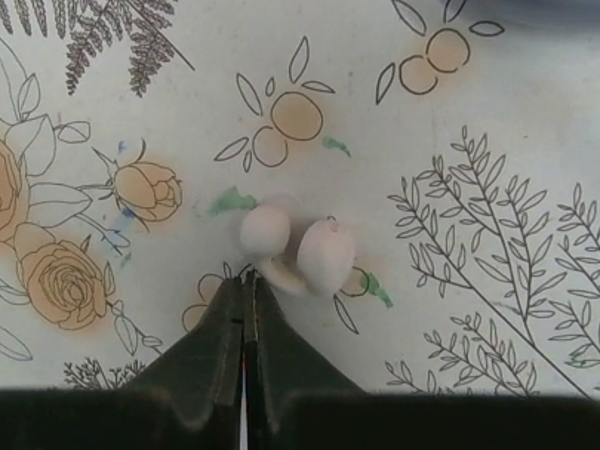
Please tell me the depth of the surface at (334, 267) as seen from the camera. Answer in a sentence. The z-distance from the camera to the surface at (334, 267) is 13.8cm.
camera to the surface at (271, 279) distance pls
Answer in a sentence. From where the picture was taken, the surface at (271, 279) is about 14.8cm away.
How far from the camera would you say the surface at (446, 139) is? Answer in a sentence. The range from the camera to the surface at (446, 139) is 13.5cm.
What is the true 3D distance from the surface at (334, 267) to the surface at (221, 281)? Answer in a sentence. The actual distance between the surface at (334, 267) and the surface at (221, 281) is close to 3.3cm.
Report the point-to-point distance between the surface at (21, 367) and the surface at (477, 85). Answer in a sentence. From the surface at (21, 367) to the surface at (477, 85) it is 15.0cm.
